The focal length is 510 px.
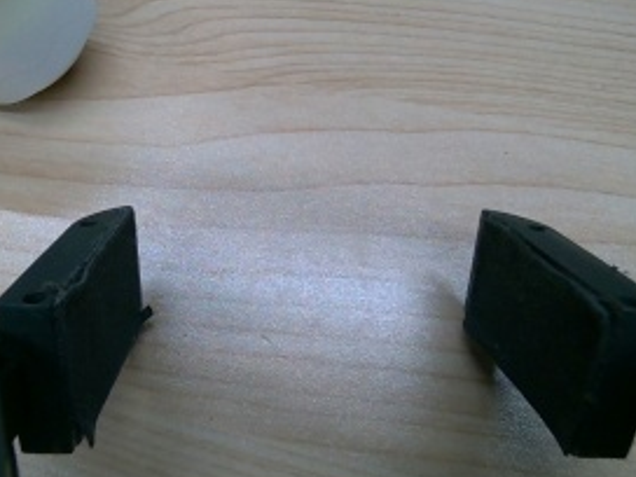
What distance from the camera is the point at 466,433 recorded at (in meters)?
0.099

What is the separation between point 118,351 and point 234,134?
0.216 ft

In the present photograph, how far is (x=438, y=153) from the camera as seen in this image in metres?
0.128

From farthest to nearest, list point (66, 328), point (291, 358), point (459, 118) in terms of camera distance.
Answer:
1. point (459, 118)
2. point (291, 358)
3. point (66, 328)

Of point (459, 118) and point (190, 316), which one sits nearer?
point (190, 316)

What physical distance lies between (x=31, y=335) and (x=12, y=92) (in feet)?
0.272

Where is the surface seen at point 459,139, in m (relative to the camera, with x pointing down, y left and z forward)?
(-0.025, -0.035, 0.131)

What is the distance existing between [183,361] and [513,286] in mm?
61

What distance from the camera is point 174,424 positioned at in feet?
0.306

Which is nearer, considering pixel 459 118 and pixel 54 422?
pixel 54 422

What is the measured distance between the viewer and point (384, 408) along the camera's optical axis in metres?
0.099

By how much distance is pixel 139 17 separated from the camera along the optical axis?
0.461ft

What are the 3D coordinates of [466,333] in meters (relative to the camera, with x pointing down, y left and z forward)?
(0.019, -0.030, 0.108)

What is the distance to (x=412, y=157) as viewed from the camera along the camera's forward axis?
0.416 ft

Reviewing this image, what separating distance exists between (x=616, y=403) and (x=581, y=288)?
15 mm

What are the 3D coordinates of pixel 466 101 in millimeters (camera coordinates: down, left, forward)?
(-36, -38, 137)

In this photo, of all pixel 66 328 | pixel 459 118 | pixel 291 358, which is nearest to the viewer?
pixel 66 328

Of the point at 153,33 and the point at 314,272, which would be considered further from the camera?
the point at 153,33

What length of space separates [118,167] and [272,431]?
70 millimetres

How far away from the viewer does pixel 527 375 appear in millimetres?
79

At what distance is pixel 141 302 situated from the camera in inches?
3.86

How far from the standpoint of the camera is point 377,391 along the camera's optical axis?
0.100 m

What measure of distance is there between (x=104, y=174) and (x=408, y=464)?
0.090 m
